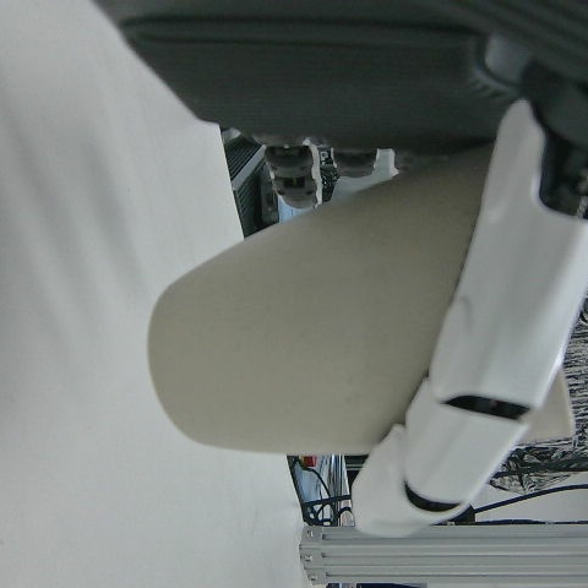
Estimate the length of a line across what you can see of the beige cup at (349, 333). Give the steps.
Actual size: about 5.1 cm
Edge pixels: (301, 216), (388, 429)
Size in pixels = sqrt((388 - 301)^2 + (429 - 216)^2) = 230 px
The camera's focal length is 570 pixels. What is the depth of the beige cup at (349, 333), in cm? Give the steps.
Distance from the camera = focal length * actual size / size in pixels = 570 * 5.1 / 230 = 12.6 cm
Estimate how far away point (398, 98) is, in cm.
8.9
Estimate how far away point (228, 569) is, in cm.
43.8
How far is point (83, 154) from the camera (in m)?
0.285
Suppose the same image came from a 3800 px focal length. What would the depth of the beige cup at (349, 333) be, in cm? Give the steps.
Distance from the camera = focal length * actual size / size in pixels = 3800 * 5.1 / 230 = 84.3 cm
